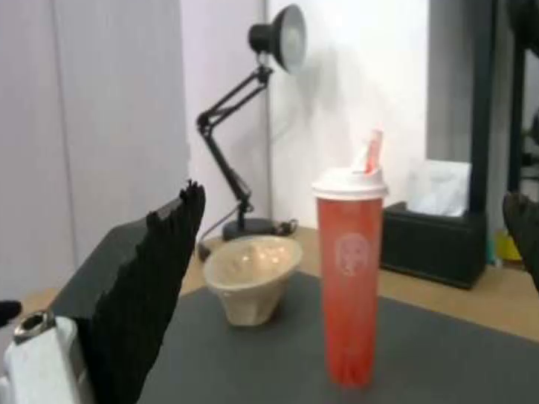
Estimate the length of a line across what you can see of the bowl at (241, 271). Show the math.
Actual size ≈ 13.5 cm
Endpoints: (210, 255), (283, 293)
Apparent size = sqrt((283 - 210)^2 + (293 - 255)^2) = 82 px
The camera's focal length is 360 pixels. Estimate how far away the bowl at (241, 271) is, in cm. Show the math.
Depth = focal length * actual size / apparent size = 360 * 13.5 / 82 = 59.3 cm
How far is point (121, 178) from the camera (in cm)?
119.0
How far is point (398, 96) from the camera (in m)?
0.903
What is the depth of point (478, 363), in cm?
45.8
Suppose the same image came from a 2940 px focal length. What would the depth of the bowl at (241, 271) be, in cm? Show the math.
Depth = focal length * actual size / apparent size = 2940 * 13.5 / 82 = 484.0 cm
